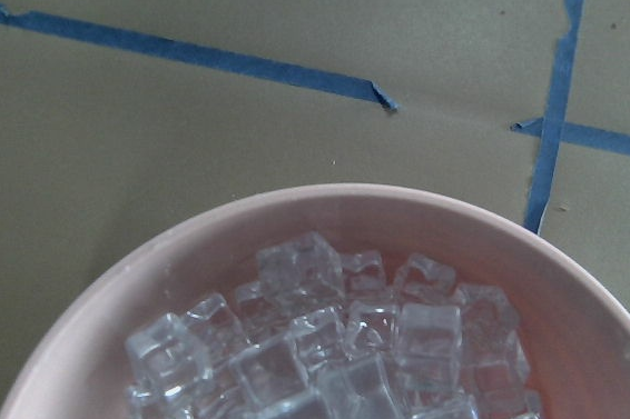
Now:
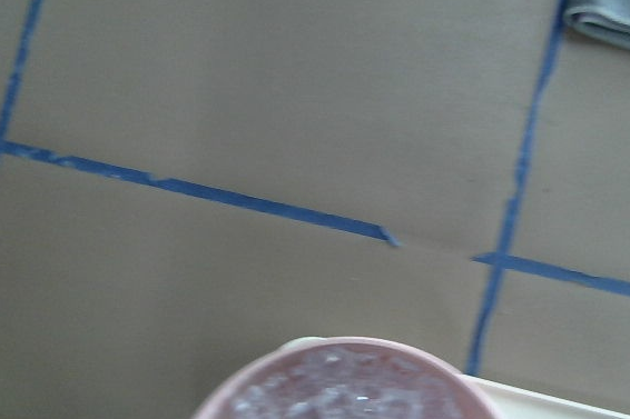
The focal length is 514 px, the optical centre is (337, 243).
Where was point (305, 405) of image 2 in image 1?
[263, 343]
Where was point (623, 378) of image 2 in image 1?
out of view
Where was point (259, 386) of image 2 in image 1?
[179, 315]
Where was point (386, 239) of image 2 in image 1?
[381, 101]
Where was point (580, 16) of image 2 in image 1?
out of view
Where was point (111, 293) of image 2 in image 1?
out of view
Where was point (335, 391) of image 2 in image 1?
[315, 319]
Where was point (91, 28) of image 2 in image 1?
out of view
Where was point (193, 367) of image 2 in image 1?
hidden
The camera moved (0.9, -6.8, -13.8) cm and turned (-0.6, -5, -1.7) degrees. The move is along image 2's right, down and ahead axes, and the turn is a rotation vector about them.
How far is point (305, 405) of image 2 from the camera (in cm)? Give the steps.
Match in image 1: (263, 343)
Lens distortion: small
Corrected for the turn = (263, 343) rotated by (0.6, 5, 1.7) degrees = (306, 335)
Disparity in y = 335 - 405 = -70 px
Pixels from centre = 335 - 243 = 92 px
Depth = (focal length * move down - pixels from centre * move ahead) / disparity = (514 * (-6.8) - 92 * (-13.8)) / (-70) = (-3495.2 - (-1269.6)) / (-70) = -2225.6 / (-70) = 31.8 cm
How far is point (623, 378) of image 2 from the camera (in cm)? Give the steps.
Match in image 1: out of view, so can't triangulate
Estimated depth ≈ 37.3 cm
